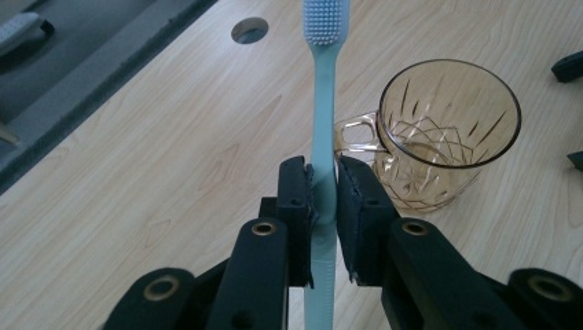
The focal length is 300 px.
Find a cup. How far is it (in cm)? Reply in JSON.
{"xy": [444, 123], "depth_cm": 23.8}
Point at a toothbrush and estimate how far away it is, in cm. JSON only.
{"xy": [316, 30], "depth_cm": 9.7}
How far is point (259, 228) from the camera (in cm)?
7.3
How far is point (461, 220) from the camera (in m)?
0.239
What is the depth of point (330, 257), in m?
0.109
